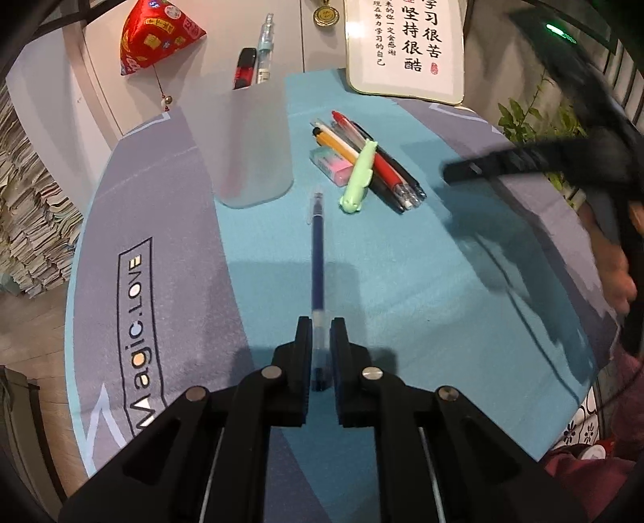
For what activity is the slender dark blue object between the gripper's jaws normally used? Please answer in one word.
Writing
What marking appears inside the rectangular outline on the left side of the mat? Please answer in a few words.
The word "Magician"
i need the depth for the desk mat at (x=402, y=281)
about 152 mm
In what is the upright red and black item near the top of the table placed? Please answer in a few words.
In a translucent cup
